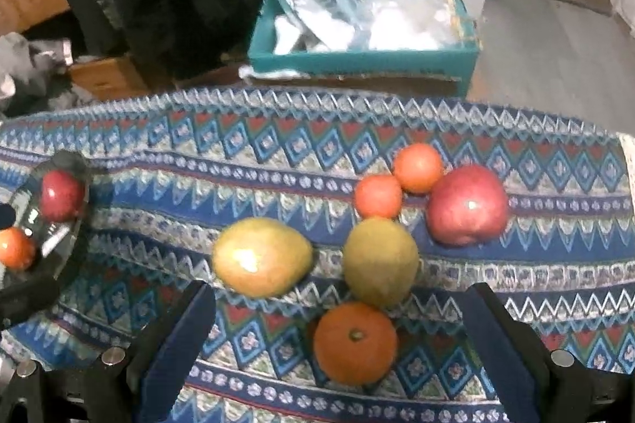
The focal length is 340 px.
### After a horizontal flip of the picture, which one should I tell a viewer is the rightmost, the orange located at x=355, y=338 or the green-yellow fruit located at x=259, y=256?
the green-yellow fruit

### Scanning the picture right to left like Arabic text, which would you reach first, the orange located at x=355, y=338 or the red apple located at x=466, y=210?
the red apple

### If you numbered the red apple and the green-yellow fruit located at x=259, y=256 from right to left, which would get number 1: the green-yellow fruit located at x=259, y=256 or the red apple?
the red apple

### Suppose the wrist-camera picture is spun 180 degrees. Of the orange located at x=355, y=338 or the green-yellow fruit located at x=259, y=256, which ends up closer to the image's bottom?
the green-yellow fruit

